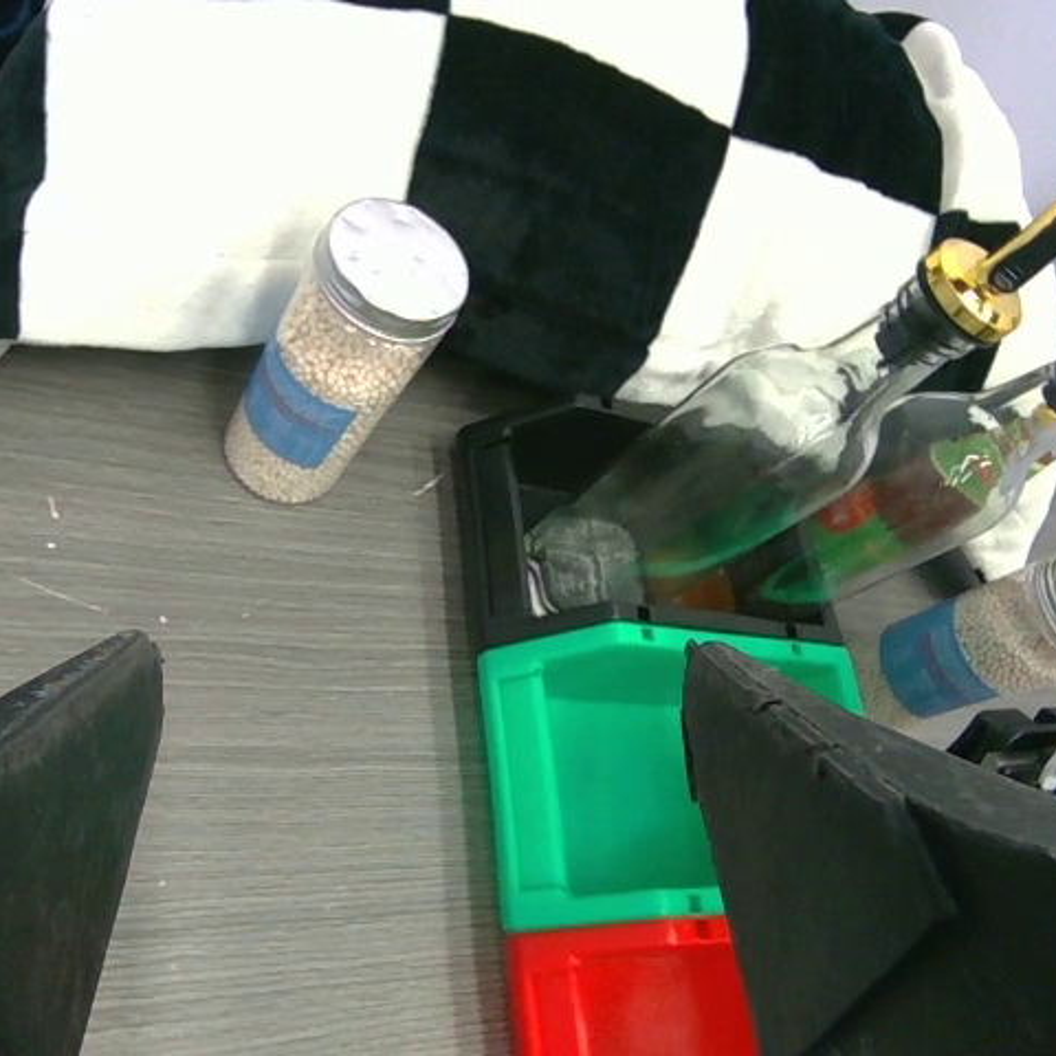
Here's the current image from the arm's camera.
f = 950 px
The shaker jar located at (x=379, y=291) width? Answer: Approximately 2.1 inches.
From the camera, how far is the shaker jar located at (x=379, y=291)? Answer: Approximately 13.3 inches.
